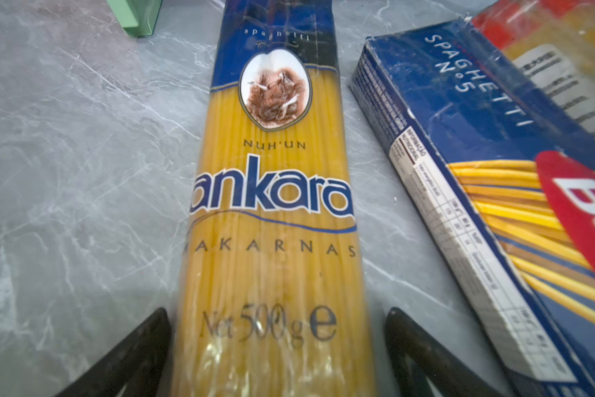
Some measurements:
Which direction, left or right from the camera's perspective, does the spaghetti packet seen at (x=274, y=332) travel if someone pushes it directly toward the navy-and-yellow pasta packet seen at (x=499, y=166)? right
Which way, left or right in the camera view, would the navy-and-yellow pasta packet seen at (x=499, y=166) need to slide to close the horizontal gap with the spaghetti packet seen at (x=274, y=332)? left
